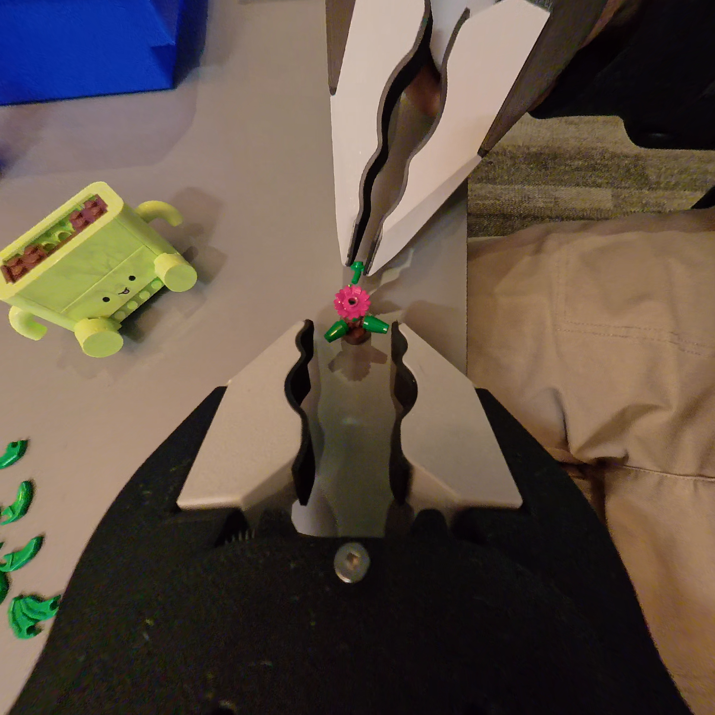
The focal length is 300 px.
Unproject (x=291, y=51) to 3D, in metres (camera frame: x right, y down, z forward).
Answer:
(-0.047, -0.217, 0.213)

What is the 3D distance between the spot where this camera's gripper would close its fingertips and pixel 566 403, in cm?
16.3

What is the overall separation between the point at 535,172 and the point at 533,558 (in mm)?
1235

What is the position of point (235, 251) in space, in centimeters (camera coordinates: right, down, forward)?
(-7.2, -6.2, 17.6)

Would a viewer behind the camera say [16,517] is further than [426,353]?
Yes

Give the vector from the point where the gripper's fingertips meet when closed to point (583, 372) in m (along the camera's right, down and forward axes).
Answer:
(0.158, 0.025, 0.057)

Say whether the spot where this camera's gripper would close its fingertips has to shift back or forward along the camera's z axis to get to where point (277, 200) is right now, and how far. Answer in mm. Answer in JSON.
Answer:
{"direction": "forward", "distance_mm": 30}

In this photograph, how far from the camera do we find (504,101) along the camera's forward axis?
10.5cm

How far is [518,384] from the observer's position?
21.7 centimetres

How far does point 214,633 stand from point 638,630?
64mm

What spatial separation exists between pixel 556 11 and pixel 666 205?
125.7 cm

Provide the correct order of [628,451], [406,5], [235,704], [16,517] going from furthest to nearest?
[628,451]
[16,517]
[406,5]
[235,704]

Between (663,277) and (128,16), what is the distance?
363 mm

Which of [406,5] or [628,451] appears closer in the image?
[406,5]

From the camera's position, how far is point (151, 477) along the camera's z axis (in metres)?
0.07

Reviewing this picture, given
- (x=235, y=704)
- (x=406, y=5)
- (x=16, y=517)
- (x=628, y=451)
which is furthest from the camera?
(x=628, y=451)

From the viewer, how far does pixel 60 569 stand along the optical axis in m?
0.14

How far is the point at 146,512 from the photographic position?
6.1 cm

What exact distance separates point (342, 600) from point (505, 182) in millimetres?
1195

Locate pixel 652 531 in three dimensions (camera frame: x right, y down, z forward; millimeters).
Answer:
(173, 102, 176)

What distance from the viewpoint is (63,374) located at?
0.16 meters

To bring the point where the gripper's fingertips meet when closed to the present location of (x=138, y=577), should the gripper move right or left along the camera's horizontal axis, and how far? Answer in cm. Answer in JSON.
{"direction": "left", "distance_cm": 3.8}

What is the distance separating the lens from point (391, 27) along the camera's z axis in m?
0.10

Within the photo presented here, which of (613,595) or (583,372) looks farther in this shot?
(583,372)

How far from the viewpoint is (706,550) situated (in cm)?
16.4

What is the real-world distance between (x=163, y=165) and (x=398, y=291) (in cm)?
17.4

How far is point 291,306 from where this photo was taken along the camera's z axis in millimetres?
165
